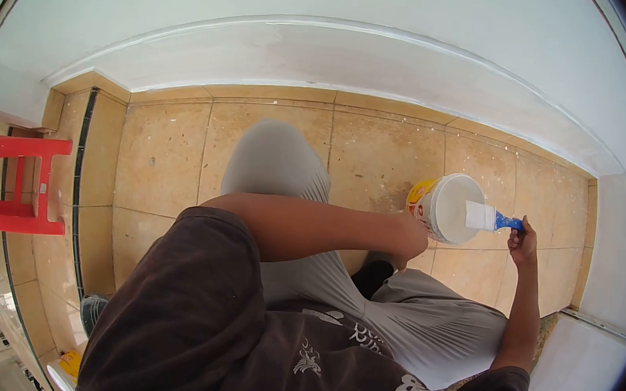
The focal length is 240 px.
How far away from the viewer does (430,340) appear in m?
0.338

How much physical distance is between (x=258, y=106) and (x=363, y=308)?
2.130 feet

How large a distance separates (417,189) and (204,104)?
0.736m

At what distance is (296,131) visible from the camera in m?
0.344

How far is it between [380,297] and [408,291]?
0.231 ft

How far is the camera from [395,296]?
514 millimetres

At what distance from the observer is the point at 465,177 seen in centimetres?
55.5

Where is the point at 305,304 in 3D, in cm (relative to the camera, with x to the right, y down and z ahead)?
(-1.0, 16.3, 33.4)

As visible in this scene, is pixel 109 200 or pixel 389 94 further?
pixel 109 200

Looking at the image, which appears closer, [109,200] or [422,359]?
[422,359]

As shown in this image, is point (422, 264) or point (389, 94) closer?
point (389, 94)

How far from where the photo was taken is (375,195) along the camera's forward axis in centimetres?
72.4

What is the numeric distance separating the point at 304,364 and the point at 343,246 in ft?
0.520

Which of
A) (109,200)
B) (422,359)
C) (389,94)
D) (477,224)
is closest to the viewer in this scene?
(422,359)

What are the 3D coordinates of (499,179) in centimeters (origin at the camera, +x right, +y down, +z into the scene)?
(74.3, -6.4, 74.0)

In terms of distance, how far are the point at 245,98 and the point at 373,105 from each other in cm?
41.5

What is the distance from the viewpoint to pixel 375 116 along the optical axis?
73.1 centimetres

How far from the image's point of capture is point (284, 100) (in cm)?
72.4

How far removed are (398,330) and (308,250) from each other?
0.772 feet

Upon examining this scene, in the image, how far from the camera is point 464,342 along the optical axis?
31.9 cm

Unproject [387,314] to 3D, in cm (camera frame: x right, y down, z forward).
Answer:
(13.9, 21.6, 38.7)

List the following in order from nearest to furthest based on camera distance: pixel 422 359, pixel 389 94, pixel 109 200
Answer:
pixel 422 359
pixel 389 94
pixel 109 200

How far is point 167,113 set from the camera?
0.712 metres
